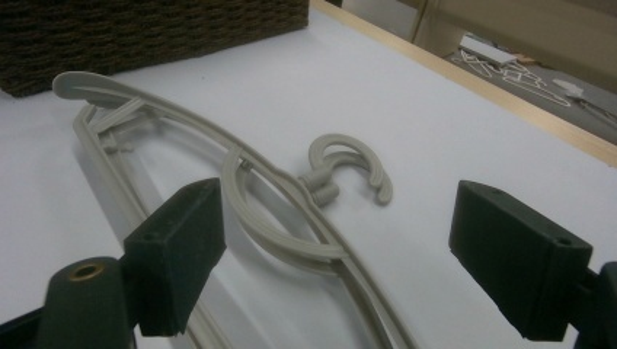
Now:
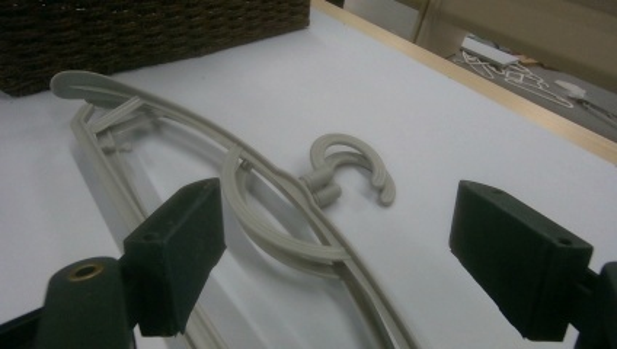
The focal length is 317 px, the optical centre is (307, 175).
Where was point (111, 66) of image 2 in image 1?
[112, 66]
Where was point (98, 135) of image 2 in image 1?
[100, 136]
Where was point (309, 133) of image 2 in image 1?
[308, 133]
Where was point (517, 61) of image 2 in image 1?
[515, 60]
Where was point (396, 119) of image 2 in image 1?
[394, 120]
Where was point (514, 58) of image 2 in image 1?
[512, 57]
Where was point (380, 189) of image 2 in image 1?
[377, 189]
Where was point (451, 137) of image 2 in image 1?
[448, 137]
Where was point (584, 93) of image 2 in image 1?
[581, 92]
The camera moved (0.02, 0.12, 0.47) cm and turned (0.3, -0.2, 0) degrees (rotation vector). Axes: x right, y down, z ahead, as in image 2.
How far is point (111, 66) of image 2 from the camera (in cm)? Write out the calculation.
Match in image 1: (112, 66)
Lens distortion: small
Without the rotation = (112, 66) rotated by (-0.3, 0.2, 0) degrees = (114, 68)
Disparity in x = 114 − 111 = 3 px, too small to triangulate
Estimated depth ≈ 32.9 cm
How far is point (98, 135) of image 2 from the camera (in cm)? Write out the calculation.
Match in image 1: (100, 136)
Lens distortion: small
Without the rotation = (100, 136) rotated by (-0.3, 0.2, 0) degrees = (102, 138)
Disparity in x = 102 − 98 = 4 px, too small to triangulate
Estimated depth ≈ 24.2 cm
